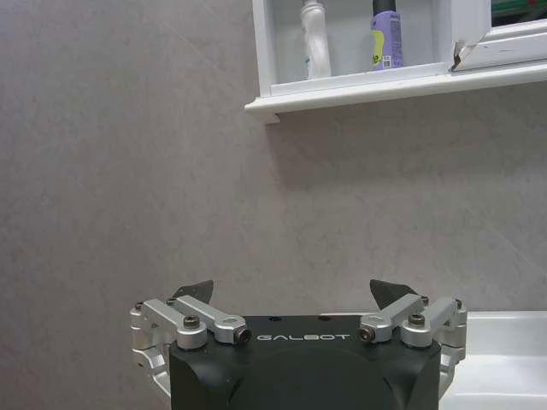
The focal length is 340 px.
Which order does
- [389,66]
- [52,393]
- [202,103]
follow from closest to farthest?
[389,66] < [202,103] < [52,393]

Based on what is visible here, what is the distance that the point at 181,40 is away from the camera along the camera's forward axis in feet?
2.103

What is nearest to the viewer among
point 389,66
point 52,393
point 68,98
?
point 389,66

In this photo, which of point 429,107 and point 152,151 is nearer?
point 429,107

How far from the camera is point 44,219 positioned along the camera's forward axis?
0.743m

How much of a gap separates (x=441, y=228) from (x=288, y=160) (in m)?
0.297

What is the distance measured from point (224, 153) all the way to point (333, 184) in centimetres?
21.7

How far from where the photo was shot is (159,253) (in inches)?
27.44

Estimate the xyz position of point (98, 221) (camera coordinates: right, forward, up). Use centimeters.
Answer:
(-37.8, 71.7, -2.5)

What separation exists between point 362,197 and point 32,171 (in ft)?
2.335

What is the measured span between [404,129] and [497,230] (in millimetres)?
234

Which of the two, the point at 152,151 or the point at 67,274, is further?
the point at 67,274

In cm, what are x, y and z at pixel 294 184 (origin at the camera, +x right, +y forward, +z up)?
(3.7, 62.7, 4.9)

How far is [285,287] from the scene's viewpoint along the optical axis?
65.2cm

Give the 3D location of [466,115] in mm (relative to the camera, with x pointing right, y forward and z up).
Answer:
(322, 559, 159)

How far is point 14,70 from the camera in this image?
719mm

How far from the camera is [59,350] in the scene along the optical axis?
771 millimetres

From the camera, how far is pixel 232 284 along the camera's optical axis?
26.48 inches

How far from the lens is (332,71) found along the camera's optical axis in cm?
59.2

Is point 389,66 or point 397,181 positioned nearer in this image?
point 389,66

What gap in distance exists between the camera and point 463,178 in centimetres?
57.0

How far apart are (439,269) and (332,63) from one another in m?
0.412

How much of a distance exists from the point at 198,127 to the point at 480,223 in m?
0.541
